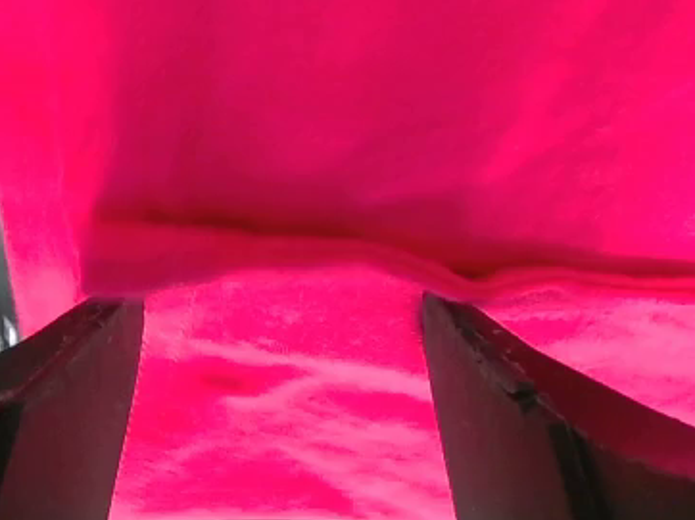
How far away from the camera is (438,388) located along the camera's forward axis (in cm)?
14.2

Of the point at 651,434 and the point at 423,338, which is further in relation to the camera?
the point at 423,338

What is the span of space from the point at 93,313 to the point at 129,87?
0.123 feet

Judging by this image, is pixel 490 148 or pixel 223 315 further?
pixel 223 315

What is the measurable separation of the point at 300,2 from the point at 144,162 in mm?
37

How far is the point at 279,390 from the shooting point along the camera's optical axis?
0.159 meters

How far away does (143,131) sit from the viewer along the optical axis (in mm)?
112

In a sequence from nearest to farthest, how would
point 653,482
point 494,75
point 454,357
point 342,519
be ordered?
point 653,482
point 494,75
point 454,357
point 342,519

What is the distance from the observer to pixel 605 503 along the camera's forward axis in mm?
71

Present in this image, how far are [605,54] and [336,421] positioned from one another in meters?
0.101

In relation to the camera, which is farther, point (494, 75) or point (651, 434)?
point (494, 75)

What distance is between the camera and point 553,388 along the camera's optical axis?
0.096 metres

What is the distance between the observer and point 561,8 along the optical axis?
99mm

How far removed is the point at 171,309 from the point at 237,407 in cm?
3.7

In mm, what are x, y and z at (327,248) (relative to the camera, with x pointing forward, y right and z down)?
(129, -4, -2)

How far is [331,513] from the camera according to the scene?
21.3 centimetres

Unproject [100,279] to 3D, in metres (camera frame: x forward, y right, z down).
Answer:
(0.133, -0.045, 0.003)

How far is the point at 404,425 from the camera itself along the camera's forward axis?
0.175m

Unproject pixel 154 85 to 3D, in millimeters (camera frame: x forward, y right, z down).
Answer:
(107, -28, -26)

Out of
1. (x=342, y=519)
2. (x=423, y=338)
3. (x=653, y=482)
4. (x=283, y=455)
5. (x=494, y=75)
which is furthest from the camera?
(x=342, y=519)

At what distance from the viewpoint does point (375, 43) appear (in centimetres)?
10.3

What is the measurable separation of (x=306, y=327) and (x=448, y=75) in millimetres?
56

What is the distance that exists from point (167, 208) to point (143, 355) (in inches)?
1.59
